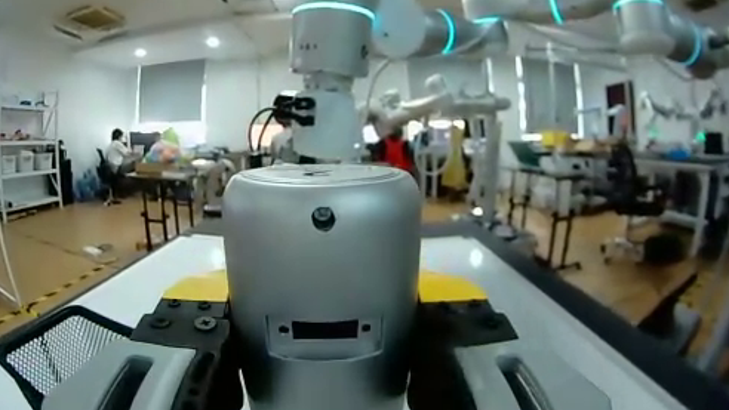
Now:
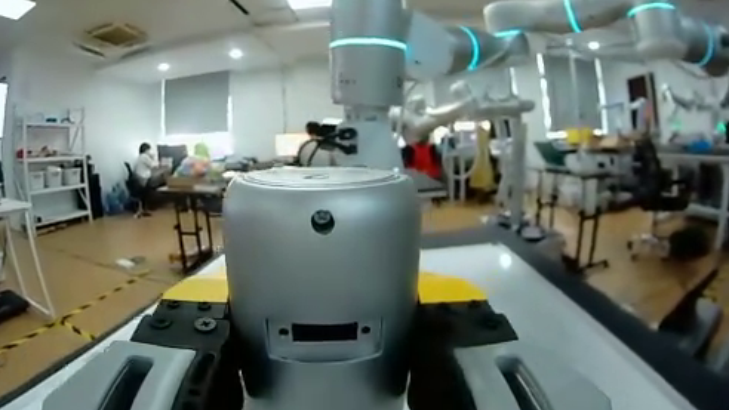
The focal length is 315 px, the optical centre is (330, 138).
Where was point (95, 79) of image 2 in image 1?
[71, 62]
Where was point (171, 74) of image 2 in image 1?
[147, 61]
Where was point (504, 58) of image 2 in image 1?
[481, 45]
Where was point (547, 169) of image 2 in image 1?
[521, 169]
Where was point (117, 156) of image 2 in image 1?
[90, 142]
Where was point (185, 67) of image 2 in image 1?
[162, 54]
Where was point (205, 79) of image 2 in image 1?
[181, 66]
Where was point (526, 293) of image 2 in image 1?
[506, 292]
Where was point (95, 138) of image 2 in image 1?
[69, 123]
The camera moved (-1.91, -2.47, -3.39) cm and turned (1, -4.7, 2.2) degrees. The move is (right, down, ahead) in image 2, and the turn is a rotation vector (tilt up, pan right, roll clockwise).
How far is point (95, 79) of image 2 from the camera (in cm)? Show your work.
Same point in image 1: (71, 62)
Lens distortion: too large to triangulate
Depth ≈ 415.8 cm
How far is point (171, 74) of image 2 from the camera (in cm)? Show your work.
Same point in image 1: (147, 61)
Lens distortion: too large to triangulate
Depth ≈ 508.1 cm
